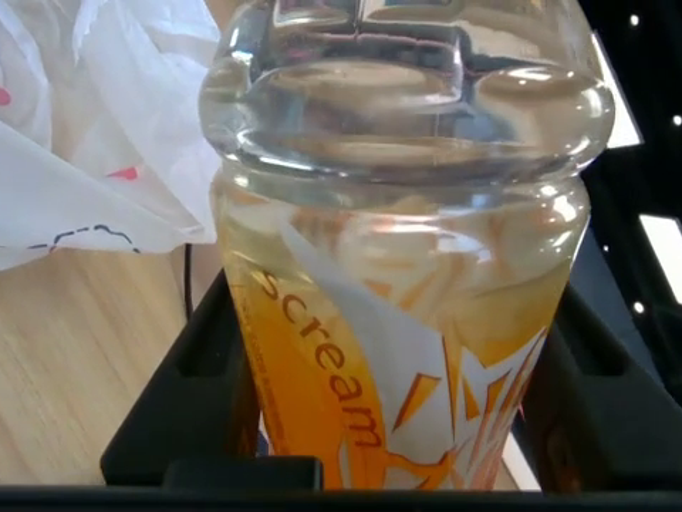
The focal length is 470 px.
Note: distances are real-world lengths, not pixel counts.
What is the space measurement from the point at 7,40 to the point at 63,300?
137 millimetres

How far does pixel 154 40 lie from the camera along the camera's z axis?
0.225 metres

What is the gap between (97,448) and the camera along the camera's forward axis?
233 millimetres

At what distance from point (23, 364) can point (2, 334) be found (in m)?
0.016

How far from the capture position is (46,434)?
209mm

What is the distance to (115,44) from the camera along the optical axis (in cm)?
21.5

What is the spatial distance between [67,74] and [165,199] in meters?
0.086

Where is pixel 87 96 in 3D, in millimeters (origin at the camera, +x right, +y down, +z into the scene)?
(-126, -80, 234)

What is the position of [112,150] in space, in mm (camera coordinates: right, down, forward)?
(-111, -52, 231)

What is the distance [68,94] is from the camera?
240 millimetres

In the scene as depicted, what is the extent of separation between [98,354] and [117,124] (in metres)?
0.123

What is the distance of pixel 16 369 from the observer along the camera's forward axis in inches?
8.26

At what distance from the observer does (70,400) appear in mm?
229

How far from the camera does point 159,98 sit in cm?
22.3

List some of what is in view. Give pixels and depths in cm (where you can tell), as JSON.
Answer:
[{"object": "bag", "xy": [56, 128], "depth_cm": 23.5}, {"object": "bottle", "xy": [395, 256]}]
